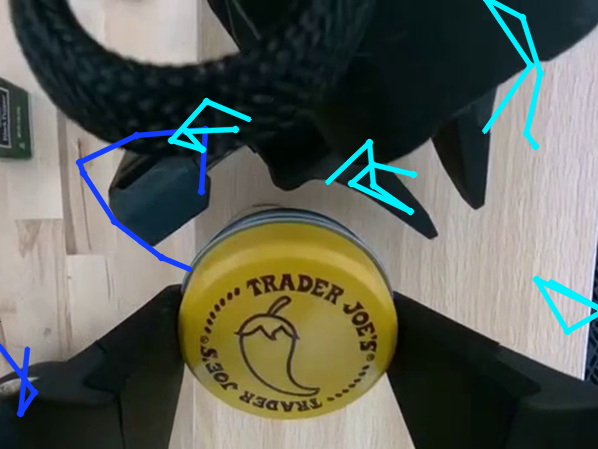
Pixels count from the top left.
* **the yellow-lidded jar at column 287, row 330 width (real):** 0.046 metres
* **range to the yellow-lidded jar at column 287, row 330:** 0.090 metres
